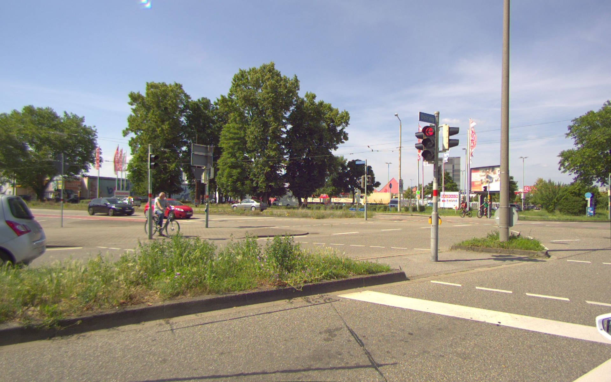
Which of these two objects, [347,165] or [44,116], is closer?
[347,165]

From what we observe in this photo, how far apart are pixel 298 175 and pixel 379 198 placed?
30.5m

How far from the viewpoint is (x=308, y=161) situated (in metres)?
55.9

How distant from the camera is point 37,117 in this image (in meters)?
70.1

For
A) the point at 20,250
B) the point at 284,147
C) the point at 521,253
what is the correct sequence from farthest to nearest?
1. the point at 284,147
2. the point at 521,253
3. the point at 20,250

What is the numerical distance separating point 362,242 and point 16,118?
88.7 m

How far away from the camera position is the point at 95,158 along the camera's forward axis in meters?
66.9

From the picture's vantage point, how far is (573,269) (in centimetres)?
653

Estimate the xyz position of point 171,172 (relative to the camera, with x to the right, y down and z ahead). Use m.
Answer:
(-30.42, -4.45, 69.66)

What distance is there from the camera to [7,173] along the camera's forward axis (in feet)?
244

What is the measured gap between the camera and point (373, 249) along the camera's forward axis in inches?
353

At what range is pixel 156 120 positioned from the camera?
179ft

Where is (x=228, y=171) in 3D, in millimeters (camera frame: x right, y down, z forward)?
(-12373, -3231, 48715)

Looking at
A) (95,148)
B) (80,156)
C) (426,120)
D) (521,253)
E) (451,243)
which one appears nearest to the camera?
(426,120)

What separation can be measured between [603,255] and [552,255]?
1.33 m

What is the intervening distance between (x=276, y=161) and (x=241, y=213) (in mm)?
25376

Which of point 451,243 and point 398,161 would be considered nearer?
point 451,243

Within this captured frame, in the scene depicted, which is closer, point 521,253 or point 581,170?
point 521,253

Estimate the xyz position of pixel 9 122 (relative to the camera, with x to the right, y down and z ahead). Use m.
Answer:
(-64.20, -14.55, 67.30)

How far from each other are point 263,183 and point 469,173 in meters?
27.2

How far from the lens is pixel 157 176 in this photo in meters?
63.3

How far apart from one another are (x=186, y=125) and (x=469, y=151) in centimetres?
4808

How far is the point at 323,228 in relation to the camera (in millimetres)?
15813
